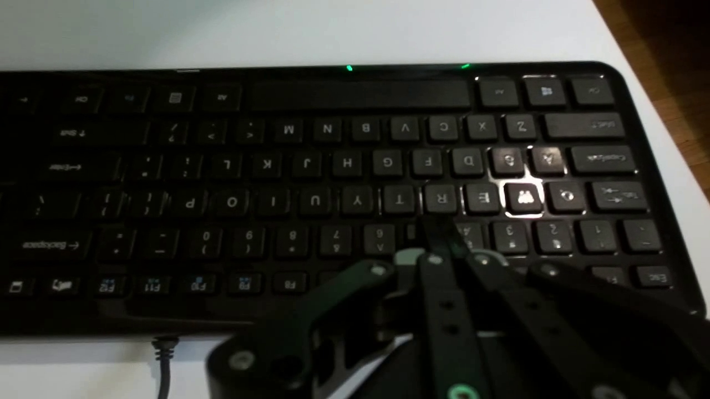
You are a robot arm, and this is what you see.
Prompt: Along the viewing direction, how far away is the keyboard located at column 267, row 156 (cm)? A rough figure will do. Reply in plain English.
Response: It's 19 cm away.

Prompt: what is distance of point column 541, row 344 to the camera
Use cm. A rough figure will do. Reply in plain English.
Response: Approximately 8 cm.

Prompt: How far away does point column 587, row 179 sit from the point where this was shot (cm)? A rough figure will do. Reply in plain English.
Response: Estimated at 19 cm.

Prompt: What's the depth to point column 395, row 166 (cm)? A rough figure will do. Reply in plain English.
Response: It's about 19 cm away.

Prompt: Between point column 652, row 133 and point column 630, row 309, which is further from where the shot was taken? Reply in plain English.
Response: Looks like point column 652, row 133.

